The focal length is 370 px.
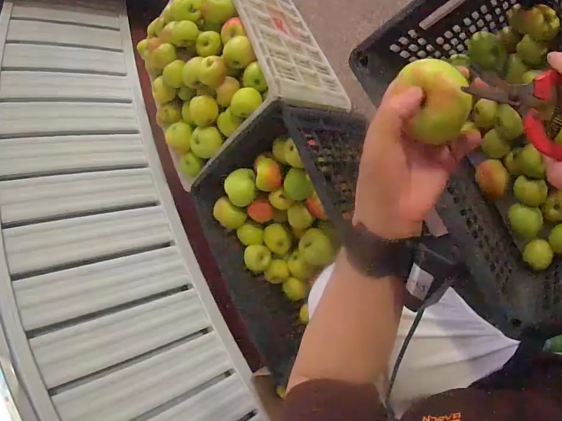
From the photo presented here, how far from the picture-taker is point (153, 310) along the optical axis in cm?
91.5

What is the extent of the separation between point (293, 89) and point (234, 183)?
0.758 ft

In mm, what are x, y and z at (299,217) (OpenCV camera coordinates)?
(39, 14, 775)

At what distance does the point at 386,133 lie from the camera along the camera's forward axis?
24.1 centimetres

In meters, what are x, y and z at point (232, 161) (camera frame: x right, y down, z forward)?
(-0.108, -0.103, 0.787)

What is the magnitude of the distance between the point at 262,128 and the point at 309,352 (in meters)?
0.476

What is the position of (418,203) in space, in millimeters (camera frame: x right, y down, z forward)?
(108, -5, 272)

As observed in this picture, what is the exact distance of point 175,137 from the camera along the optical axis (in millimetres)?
815

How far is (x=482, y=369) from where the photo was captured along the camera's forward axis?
36.7 cm

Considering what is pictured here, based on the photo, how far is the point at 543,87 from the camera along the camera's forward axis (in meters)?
0.185

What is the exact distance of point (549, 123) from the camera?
0.188 metres

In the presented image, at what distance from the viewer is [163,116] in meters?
0.857

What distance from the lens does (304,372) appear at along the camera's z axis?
347 millimetres

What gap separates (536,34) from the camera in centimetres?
44.4
